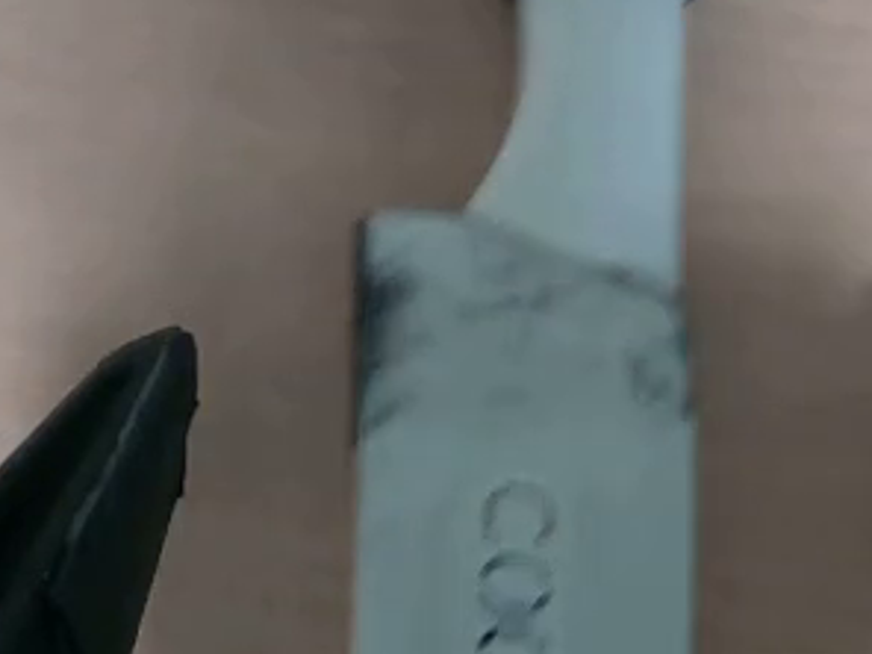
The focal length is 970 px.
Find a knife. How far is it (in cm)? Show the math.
Location: (528, 446)
Edges: (358, 369), (688, 379)
Apparent size = √((688 - 358)² + (379 - 369)²) = 330 px
Actual size ≈ 4.4 cm
Depth = focal length × actual size / apparent size = 970 × 4.4 / 330 = 12.9 cm
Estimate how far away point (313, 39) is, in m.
0.146
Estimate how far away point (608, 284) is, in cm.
12.6
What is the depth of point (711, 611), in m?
0.135
